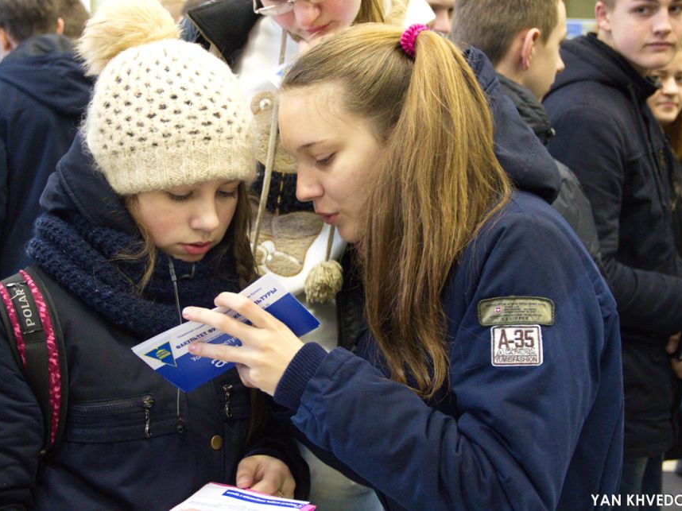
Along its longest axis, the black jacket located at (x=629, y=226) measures 0.76 metres.
